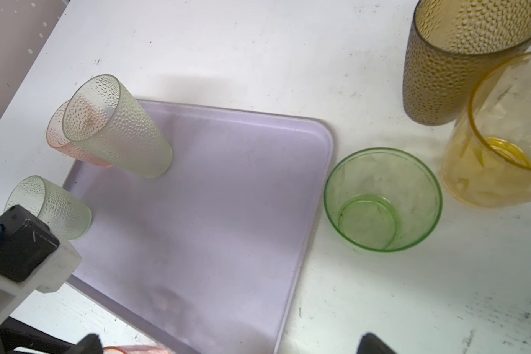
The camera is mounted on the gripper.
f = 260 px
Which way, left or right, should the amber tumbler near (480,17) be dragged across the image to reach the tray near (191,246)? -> left
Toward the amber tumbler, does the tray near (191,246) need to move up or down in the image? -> up
